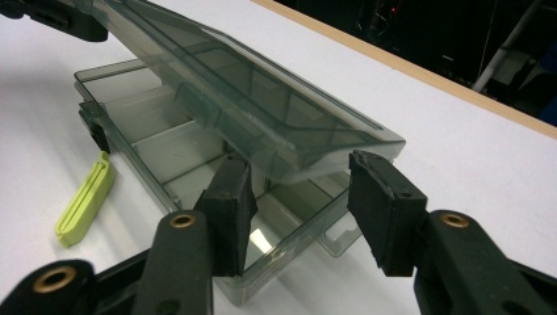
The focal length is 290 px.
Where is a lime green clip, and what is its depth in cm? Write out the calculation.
Location: (80, 213)
Endpoints: (61, 243), (111, 165)
Size in the image = sqrt((111 - 61)^2 + (243 - 165)^2) = 93 px
Actual size ≈ 5.3 cm
Depth = focal length * actual size / size in the image = 290 * 5.3 / 93 = 16.5 cm
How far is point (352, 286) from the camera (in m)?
0.158
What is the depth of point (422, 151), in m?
0.253
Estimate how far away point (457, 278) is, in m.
0.054
